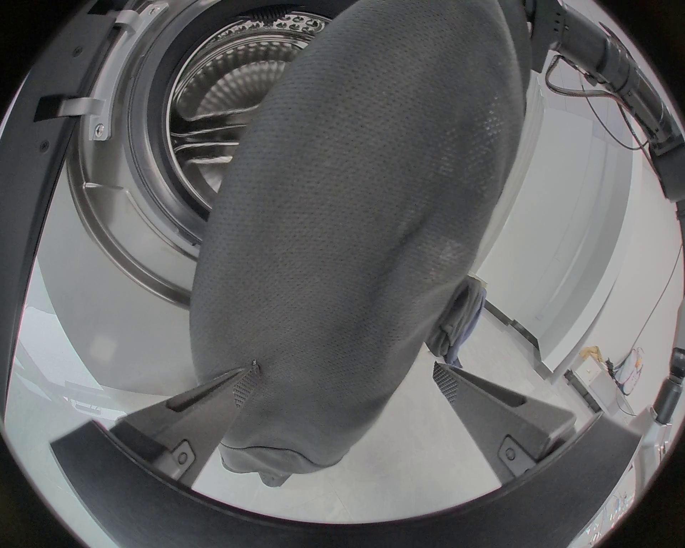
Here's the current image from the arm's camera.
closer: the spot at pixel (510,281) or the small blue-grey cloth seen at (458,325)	small blue-grey cloth seen at (458,325)
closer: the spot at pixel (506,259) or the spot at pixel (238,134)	spot at pixel (238,134)
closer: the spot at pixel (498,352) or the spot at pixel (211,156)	spot at pixel (211,156)
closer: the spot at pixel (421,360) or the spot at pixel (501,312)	spot at pixel (421,360)
